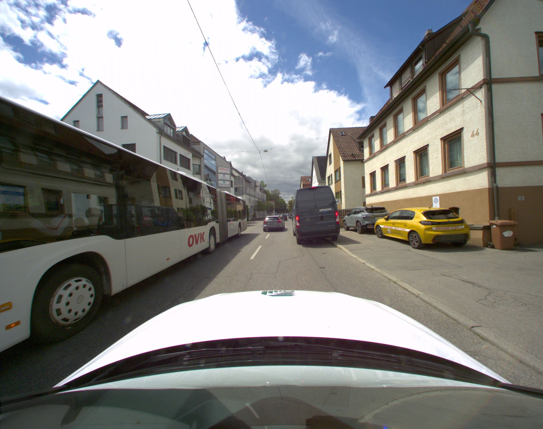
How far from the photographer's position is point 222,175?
1277 inches

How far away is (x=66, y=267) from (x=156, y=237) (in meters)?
1.94

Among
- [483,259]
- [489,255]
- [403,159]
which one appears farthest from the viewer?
[403,159]

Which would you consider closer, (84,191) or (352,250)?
(84,191)

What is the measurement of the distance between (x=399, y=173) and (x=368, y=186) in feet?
14.0

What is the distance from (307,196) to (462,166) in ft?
20.2

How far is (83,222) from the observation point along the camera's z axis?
2943 mm

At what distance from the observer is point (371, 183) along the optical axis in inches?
637

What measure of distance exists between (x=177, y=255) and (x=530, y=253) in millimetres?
9944

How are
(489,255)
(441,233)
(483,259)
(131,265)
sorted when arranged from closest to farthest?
(131,265), (483,259), (489,255), (441,233)

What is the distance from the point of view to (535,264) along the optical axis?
4811 mm

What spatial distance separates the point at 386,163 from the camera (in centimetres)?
1379

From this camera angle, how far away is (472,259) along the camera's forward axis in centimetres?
565

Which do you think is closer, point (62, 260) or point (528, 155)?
point (62, 260)

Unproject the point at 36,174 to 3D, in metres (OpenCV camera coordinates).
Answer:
(-2.75, -0.44, 2.35)

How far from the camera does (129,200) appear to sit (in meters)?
6.11

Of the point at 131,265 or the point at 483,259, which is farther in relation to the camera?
the point at 483,259

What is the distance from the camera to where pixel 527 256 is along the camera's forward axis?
18.1 ft

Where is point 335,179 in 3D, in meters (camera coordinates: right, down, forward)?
(7.99, -4.39, 27.01)

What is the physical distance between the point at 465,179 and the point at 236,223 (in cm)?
1152

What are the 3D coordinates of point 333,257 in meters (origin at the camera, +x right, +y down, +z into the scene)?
(1.98, 1.48, 6.94)

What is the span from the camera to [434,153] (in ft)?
30.8

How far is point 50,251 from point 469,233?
33.5ft
